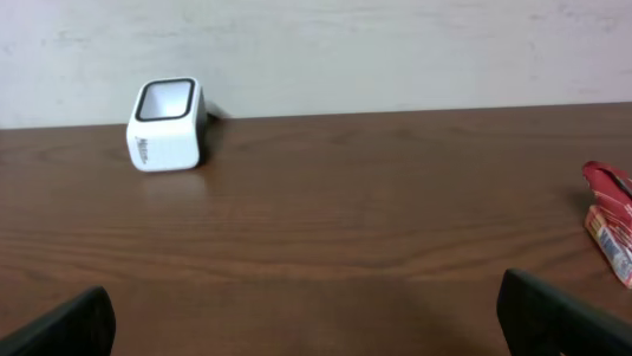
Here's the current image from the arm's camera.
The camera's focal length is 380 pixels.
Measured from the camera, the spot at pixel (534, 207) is 39 cm away.
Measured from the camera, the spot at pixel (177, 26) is 54 cm away.
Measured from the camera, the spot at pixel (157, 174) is 48 cm away.
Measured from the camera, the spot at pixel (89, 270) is 34 cm away.
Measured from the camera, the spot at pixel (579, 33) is 54 cm away.
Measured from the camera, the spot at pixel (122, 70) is 58 cm away.
